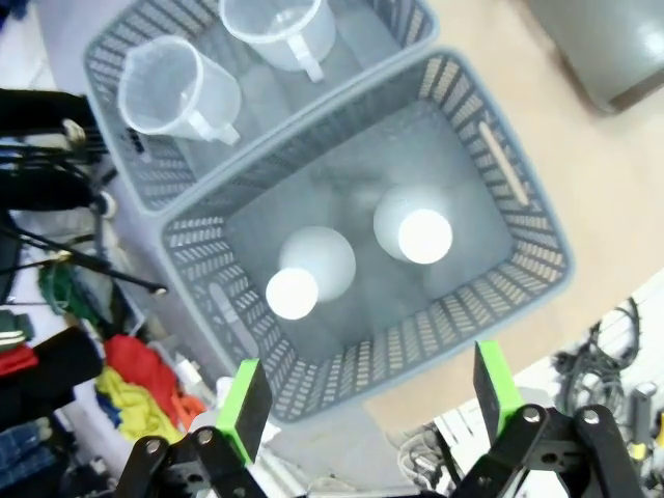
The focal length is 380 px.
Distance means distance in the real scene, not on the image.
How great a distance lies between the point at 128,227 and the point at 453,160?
4.812 ft

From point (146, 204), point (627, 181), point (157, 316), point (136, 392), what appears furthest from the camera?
point (157, 316)

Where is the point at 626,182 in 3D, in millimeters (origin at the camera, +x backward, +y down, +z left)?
(-359, -90, -359)

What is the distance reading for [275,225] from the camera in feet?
1.38

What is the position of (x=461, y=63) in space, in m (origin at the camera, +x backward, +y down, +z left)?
(-0.257, -0.149, -0.099)

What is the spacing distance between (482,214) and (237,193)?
10.19 inches

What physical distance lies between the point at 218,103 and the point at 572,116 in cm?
39.4

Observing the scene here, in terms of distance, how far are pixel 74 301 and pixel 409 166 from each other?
5.142 ft

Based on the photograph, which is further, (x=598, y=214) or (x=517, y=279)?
(x=598, y=214)

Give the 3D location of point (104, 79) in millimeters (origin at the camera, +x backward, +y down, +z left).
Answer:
(-323, -190, 249)

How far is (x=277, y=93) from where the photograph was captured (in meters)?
0.40

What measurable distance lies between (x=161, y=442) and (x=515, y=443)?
9.7 cm

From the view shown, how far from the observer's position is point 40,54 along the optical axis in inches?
55.48

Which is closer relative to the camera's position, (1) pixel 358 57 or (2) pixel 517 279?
(2) pixel 517 279

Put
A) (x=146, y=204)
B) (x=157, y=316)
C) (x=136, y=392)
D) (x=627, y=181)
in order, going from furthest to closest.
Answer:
1. (x=157, y=316)
2. (x=136, y=392)
3. (x=627, y=181)
4. (x=146, y=204)

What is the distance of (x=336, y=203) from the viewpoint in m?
0.41

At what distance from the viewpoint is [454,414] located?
0.58m

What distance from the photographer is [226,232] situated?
1.404ft

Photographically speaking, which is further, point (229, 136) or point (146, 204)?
point (229, 136)

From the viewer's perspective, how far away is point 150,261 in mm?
1447

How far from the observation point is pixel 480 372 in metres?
0.12

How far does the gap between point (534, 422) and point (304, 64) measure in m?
0.33

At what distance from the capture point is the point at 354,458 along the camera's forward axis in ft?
4.70
